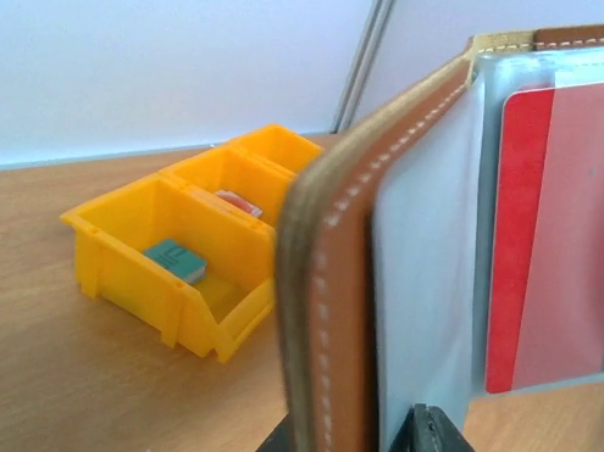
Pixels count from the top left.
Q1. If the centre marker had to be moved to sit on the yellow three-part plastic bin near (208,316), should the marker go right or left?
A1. Left.

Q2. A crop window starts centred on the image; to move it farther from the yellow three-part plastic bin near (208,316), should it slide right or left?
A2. Right.

